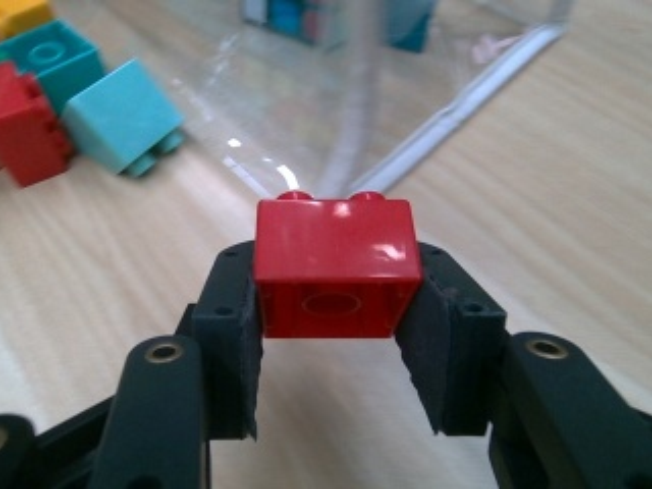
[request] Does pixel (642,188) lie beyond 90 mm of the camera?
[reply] yes
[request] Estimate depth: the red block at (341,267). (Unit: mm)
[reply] roughly 84 mm
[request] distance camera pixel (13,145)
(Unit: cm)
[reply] roughly 14.8 cm
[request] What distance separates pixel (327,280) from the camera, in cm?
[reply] roughly 8.3 cm
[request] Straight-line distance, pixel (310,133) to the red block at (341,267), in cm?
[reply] roughly 12.1 cm
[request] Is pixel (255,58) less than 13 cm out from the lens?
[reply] no
